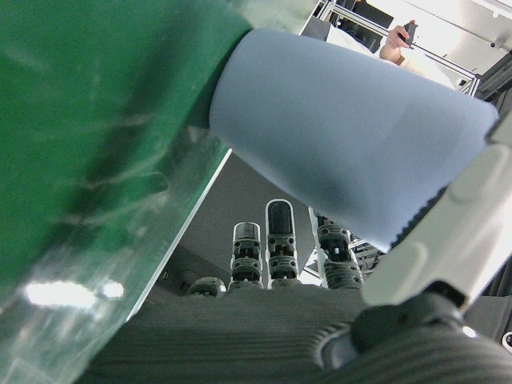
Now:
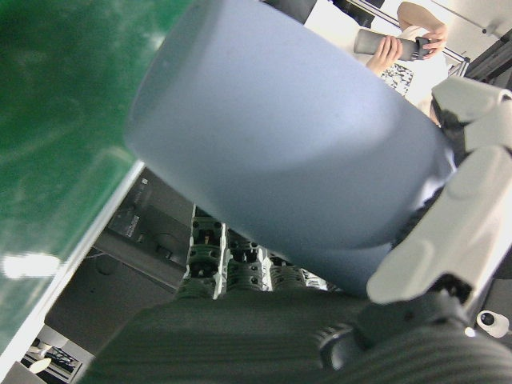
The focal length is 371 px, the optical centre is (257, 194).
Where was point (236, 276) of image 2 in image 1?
hidden
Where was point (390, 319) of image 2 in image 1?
on the gripper
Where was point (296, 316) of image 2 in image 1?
on the gripper
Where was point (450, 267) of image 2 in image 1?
moved
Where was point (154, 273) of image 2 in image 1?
hidden
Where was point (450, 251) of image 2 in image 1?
moved
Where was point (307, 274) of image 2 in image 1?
hidden
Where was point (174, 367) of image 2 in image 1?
on the gripper
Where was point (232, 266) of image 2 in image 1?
hidden
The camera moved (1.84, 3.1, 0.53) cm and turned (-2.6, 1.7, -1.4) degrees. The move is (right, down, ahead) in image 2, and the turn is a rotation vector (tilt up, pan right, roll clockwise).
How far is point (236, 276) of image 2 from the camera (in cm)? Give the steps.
Match in image 1: hidden, so can't triangulate
Depth by eye: about 17.8 cm
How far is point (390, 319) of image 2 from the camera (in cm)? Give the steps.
Match in image 1: it moves with the camera, so can't triangulate
Depth by eye: about 7.3 cm
